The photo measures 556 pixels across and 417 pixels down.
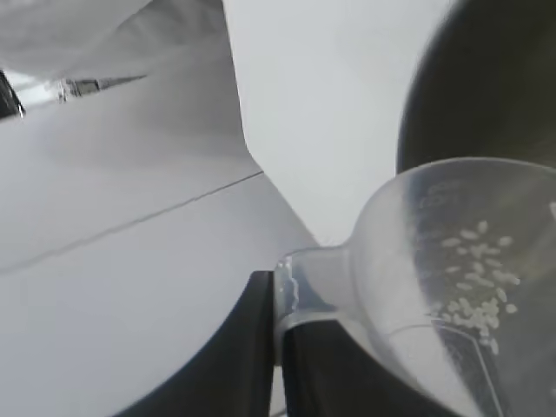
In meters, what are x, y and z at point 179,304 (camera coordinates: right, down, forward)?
(-0.147, 0.152, 0.634)

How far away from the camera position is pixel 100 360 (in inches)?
22.88

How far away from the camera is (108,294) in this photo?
65.2 cm

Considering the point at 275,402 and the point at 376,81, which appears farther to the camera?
the point at 275,402

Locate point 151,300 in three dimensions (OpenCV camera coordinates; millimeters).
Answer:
(-188, 147, 642)

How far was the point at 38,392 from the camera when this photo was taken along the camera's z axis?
0.554 metres

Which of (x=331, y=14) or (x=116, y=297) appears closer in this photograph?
(x=331, y=14)

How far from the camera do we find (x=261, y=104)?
1.759ft

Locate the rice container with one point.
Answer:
[486,87]

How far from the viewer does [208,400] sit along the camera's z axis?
6.5 cm

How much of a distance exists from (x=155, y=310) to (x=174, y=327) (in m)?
0.042

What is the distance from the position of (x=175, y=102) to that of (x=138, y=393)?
65.1 centimetres

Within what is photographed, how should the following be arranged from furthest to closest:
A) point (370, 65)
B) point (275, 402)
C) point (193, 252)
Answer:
point (193, 252)
point (275, 402)
point (370, 65)

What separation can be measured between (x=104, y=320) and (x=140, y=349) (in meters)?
0.074

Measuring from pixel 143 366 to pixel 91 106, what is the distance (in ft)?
2.202

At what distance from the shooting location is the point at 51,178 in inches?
33.69

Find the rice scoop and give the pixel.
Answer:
(452,278)

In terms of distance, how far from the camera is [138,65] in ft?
2.293

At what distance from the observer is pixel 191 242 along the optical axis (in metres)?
0.715
